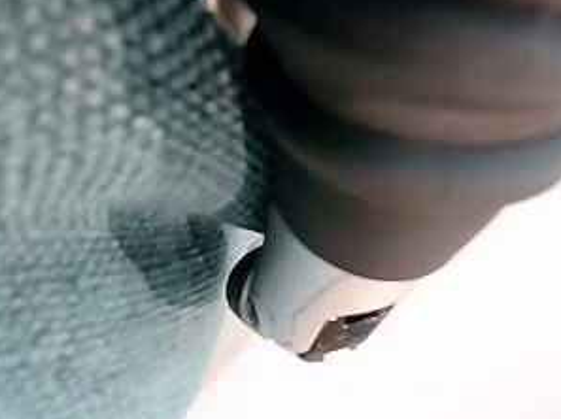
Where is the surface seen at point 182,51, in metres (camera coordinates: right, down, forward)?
(-0.012, -0.019, 0.068)

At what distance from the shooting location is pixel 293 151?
69mm

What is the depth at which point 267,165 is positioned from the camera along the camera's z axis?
8.0cm

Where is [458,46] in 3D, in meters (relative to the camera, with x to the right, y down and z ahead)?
(0.015, -0.014, 0.053)

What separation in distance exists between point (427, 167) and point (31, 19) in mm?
43

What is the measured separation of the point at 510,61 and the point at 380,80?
0.036 feet

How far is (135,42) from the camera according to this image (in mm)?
62

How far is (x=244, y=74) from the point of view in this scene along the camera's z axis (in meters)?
0.076

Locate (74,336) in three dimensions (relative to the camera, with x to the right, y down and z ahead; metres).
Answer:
(-0.028, 0.017, 0.074)

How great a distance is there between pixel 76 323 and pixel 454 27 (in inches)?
2.23

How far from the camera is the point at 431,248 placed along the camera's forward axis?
78 mm

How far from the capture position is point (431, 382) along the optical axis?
83.4 cm

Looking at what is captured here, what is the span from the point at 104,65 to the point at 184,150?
0.016 m

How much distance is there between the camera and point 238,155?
7.8 cm

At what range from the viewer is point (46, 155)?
0.060 meters

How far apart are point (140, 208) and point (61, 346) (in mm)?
22

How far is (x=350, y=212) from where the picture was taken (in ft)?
0.249

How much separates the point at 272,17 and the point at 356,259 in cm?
3.5
